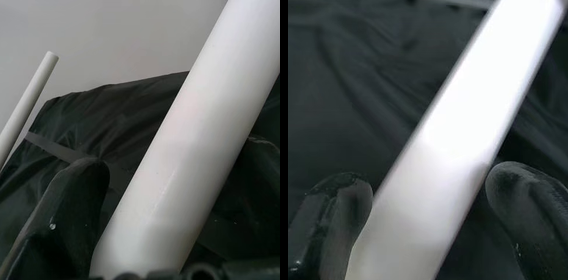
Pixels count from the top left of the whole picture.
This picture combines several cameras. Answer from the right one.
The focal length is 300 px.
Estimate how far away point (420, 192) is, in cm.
10.9
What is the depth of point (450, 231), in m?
0.107
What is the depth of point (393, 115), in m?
0.159
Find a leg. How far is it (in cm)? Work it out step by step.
Position in the image: (458, 129)
Endpoints: (422, 118), (495, 154)
Size in the image = sqrt((495 - 422)**2 + (154 - 118)**2) = 81 px
Actual size ~ 3.3 cm
Depth = focal length * actual size / size in the image = 300 * 3.3 / 81 = 12.2 cm
